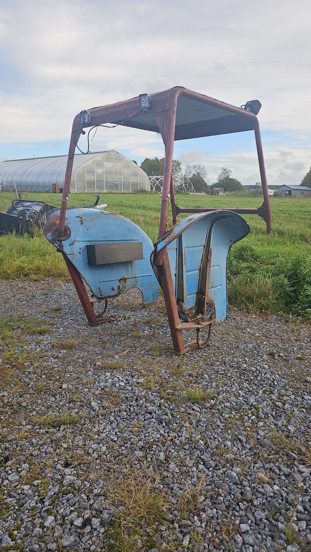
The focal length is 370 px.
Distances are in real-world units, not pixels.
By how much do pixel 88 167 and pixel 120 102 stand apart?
28892 millimetres

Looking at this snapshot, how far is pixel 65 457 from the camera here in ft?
6.57

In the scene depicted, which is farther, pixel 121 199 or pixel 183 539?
pixel 121 199

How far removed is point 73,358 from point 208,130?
11.1ft

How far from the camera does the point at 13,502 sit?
1715 millimetres

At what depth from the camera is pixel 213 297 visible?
3572 mm

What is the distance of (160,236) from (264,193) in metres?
1.93

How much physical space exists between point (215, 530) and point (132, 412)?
94cm

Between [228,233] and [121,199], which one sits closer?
[228,233]

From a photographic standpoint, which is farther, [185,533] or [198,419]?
[198,419]

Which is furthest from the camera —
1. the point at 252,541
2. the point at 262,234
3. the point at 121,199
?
the point at 121,199

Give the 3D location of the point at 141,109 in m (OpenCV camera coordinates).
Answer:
(-0.12, -1.48, 3.29)

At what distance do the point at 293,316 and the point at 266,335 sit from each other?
0.82 m

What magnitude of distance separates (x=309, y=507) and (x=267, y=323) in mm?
2687

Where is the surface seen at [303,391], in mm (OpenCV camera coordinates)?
(1076, 843, 2709)

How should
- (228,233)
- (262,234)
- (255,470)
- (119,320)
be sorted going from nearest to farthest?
(255,470) < (228,233) < (119,320) < (262,234)

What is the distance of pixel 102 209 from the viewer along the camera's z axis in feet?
14.7

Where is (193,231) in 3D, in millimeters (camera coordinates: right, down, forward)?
(328, -391, 3227)

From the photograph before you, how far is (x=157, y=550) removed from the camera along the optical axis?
1.49 meters

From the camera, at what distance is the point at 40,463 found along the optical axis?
1957 millimetres

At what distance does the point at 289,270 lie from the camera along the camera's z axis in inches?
203

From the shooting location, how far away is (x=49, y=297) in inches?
204

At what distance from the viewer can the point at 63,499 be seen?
1725 millimetres
